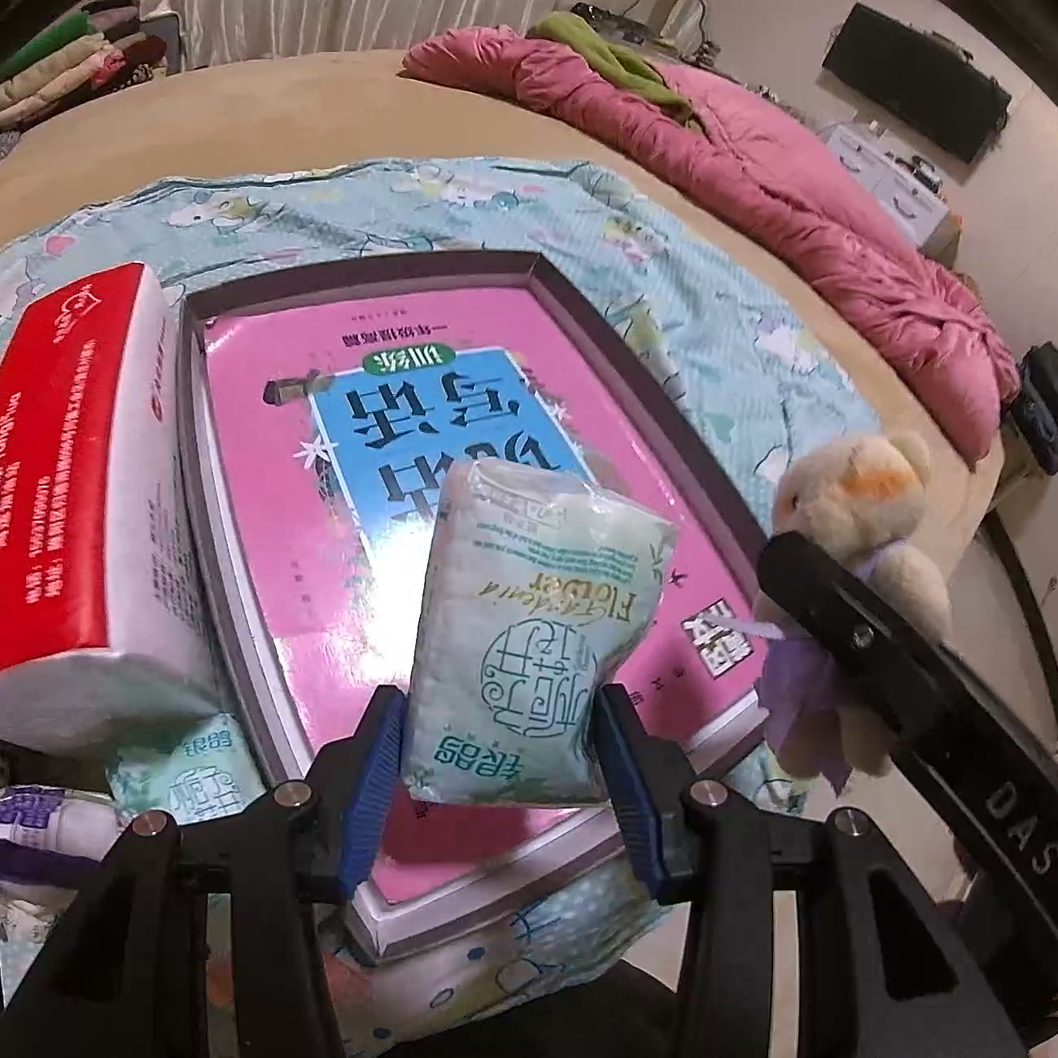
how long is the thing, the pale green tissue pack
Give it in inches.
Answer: 3in
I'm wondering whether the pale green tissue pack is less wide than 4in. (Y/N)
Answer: Y
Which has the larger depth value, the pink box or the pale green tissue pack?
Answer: the pink box
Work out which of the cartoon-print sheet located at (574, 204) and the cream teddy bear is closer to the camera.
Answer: the cream teddy bear
